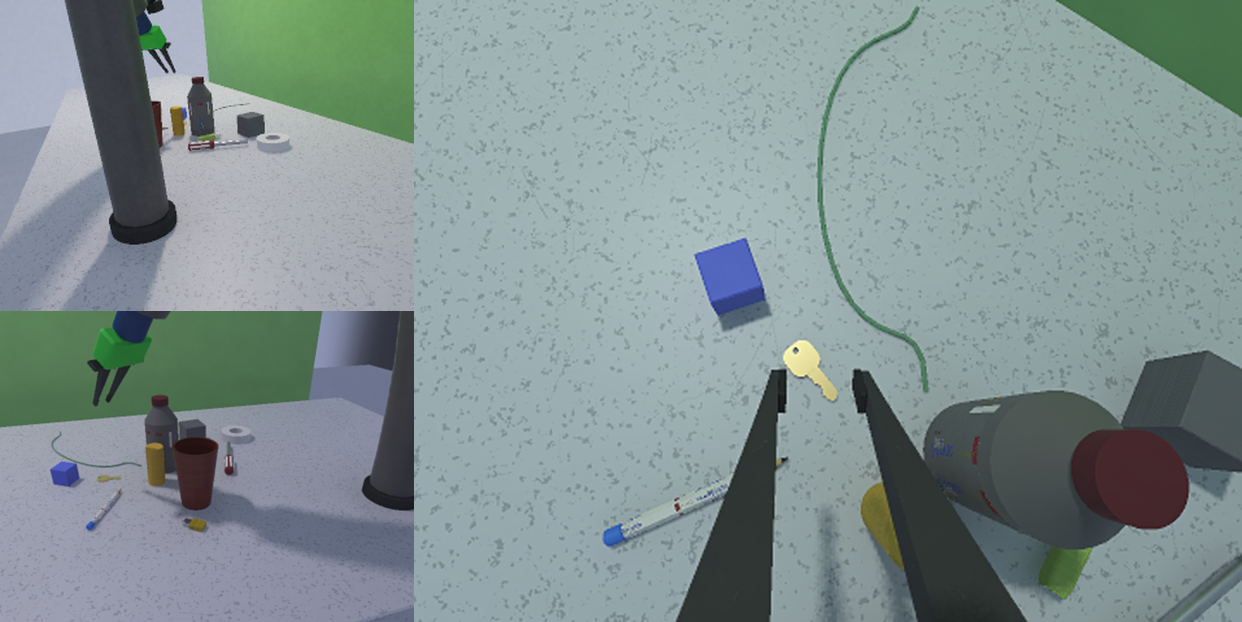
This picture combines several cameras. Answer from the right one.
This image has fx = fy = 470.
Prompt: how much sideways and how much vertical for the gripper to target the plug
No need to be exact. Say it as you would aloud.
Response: Right by fourteen centimetres / down by fifteen centimetres

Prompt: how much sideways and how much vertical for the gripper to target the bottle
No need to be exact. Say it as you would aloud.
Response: Right by eight centimetres / down by four centimetres

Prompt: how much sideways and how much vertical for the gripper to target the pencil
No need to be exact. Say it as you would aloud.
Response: Left by eight centimetres / down by thirteen centimetres

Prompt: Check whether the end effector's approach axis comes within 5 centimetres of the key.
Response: No

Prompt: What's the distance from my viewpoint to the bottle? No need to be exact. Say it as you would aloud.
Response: Seventeen centimetres

